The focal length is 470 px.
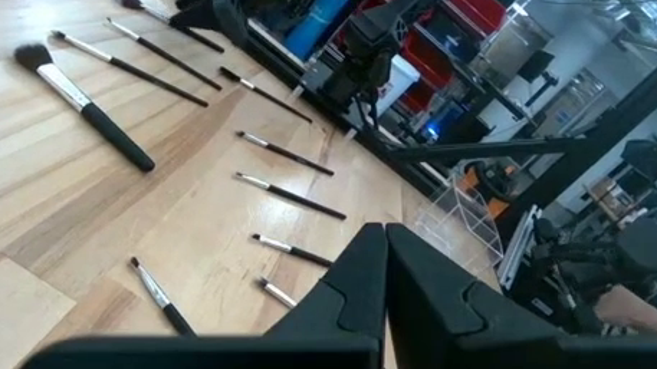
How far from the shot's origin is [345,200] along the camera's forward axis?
1.812 ft

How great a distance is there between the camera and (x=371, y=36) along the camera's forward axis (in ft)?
2.183

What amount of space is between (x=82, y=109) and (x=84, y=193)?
0.085 meters

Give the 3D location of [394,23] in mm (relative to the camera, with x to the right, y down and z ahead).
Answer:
(96, -233, 662)

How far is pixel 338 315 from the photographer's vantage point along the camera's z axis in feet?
0.213

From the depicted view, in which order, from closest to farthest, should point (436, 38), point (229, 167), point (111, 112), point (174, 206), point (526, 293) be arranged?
point (174, 206)
point (111, 112)
point (229, 167)
point (526, 293)
point (436, 38)

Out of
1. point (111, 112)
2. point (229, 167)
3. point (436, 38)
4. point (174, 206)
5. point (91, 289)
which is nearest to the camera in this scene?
point (91, 289)

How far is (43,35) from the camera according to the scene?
15.56 inches

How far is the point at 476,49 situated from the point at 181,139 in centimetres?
338.7

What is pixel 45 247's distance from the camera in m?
0.254

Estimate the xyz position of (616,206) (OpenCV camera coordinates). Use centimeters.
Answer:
(260.1, 19.6, 411.0)

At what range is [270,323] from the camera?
1.063 feet

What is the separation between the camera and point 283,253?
15.47 inches

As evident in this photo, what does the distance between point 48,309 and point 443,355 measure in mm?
229

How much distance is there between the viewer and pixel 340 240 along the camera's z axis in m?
0.474

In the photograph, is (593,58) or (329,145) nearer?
(329,145)

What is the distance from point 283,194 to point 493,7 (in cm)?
341.5

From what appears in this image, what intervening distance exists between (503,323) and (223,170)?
38.4 centimetres

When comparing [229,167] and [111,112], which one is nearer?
[111,112]

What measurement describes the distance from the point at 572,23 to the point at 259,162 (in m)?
4.050

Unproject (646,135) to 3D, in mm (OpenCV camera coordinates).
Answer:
(2775, -426, 3932)

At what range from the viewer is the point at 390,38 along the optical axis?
676 millimetres

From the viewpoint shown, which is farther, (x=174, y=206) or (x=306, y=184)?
(x=306, y=184)
